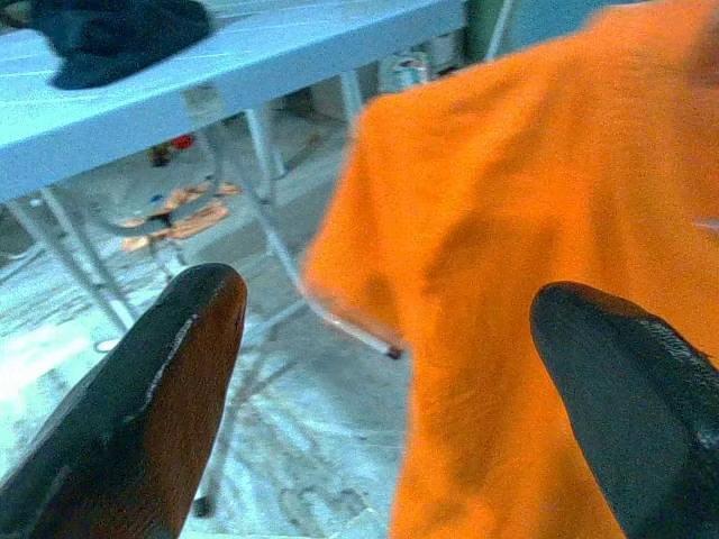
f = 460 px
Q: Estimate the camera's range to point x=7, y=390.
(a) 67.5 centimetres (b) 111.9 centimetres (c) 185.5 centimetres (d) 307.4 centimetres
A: (b) 111.9 centimetres
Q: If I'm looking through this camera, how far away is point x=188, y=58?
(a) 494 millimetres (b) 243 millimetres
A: (a) 494 millimetres
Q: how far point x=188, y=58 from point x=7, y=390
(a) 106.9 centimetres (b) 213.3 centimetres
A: (a) 106.9 centimetres
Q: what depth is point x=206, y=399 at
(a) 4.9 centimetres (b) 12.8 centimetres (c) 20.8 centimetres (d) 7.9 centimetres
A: (d) 7.9 centimetres
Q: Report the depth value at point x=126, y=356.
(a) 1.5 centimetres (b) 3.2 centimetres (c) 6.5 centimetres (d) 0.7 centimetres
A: (c) 6.5 centimetres
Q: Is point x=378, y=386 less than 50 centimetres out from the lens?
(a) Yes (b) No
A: (b) No
